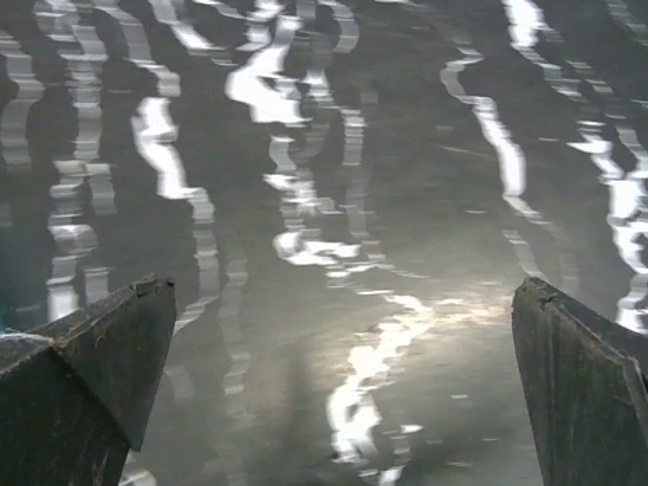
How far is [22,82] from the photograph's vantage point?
0.29 meters

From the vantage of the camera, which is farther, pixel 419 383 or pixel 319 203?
pixel 319 203

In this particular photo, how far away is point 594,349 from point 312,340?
159mm

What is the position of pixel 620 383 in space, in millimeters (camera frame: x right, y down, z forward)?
(43, 20, 84)

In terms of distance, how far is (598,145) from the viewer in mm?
252

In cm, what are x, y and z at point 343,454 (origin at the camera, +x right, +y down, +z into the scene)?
(0.8, 8.0, 23.1)

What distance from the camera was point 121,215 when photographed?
26.9 centimetres

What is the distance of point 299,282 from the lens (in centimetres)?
25.1

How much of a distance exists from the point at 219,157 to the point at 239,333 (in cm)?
7.9

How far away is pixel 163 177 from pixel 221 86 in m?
0.05

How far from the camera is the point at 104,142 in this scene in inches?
11.02

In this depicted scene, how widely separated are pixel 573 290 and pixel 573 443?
14.5 cm

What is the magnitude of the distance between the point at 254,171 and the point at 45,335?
168 millimetres

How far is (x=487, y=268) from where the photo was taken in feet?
0.80

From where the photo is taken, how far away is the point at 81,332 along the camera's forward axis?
107 mm

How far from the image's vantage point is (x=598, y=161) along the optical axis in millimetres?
250

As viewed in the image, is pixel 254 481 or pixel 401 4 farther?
pixel 401 4

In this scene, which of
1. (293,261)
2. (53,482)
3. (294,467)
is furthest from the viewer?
(293,261)

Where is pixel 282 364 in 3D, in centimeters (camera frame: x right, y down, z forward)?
(-1.6, 4.8, 24.3)

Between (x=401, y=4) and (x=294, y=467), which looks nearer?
(x=294, y=467)

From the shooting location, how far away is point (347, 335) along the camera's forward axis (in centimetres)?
24.3

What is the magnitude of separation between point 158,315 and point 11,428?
2.35 inches

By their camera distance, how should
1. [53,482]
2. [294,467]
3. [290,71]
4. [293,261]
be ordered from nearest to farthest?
[53,482]
[294,467]
[293,261]
[290,71]
